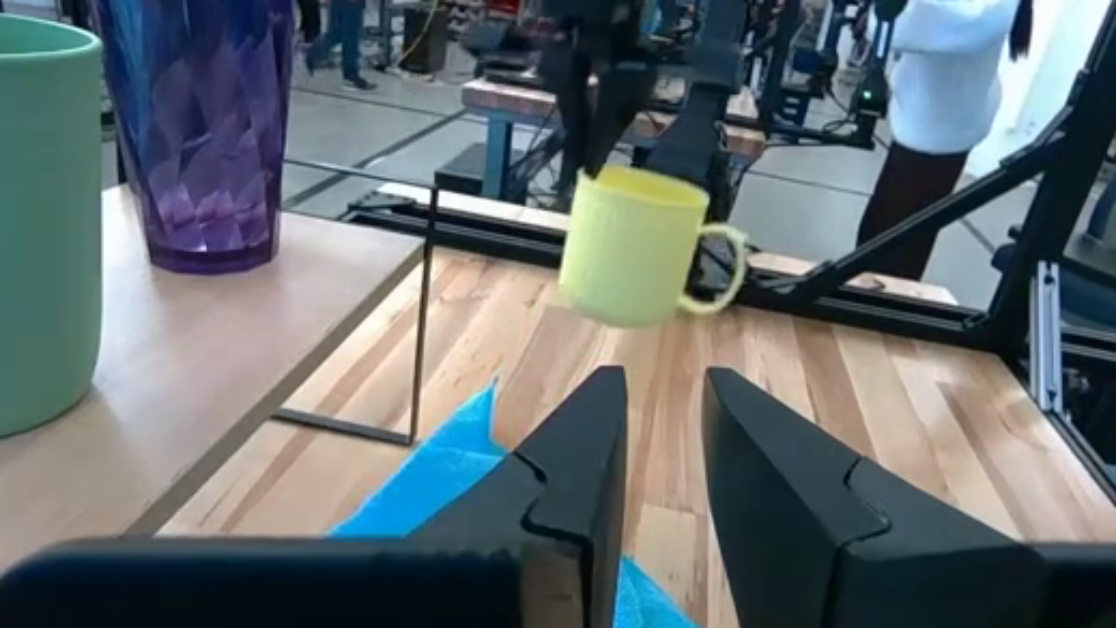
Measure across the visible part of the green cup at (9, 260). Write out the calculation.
Actual size ≈ 13.3 cm
Edge pixels: (9, 16), (9, 433)
Size in the image = 433 − 16 = 417 px
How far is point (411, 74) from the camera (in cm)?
588.6
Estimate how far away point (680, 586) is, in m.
0.397
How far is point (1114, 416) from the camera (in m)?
0.752
